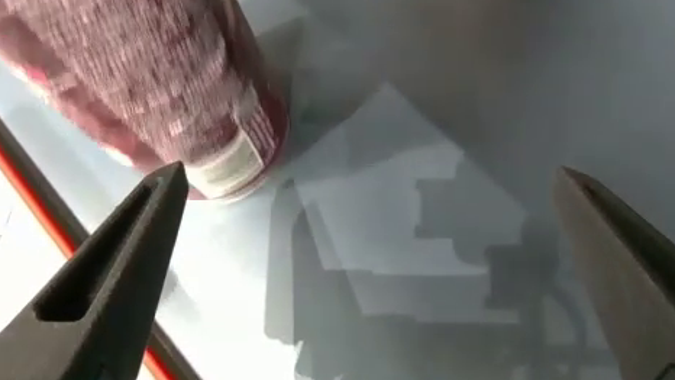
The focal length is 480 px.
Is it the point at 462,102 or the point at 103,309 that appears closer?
the point at 103,309

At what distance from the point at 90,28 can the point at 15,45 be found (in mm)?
12

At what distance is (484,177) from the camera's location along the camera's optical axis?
0.692ft

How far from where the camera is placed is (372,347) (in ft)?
0.63

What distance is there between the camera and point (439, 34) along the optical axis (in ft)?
0.75

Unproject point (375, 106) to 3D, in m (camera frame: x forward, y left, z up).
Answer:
(0.221, -0.018, 0.039)

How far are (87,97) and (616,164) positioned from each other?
0.670 feet

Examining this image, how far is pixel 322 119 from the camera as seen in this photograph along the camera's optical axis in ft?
0.72

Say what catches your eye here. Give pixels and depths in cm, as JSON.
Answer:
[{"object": "can", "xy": [138, 64], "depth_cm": 9.2}]

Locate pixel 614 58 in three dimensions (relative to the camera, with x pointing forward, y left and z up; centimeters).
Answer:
(21.9, -12.9, 6.1)

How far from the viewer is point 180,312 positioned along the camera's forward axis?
19.6 centimetres

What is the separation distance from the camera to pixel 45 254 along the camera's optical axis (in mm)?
203

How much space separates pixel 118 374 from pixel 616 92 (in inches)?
8.87

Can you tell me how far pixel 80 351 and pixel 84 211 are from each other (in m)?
0.16

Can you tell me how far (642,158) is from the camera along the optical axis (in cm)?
20.5

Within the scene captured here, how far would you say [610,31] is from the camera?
223 millimetres

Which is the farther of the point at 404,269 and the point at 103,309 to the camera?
the point at 404,269
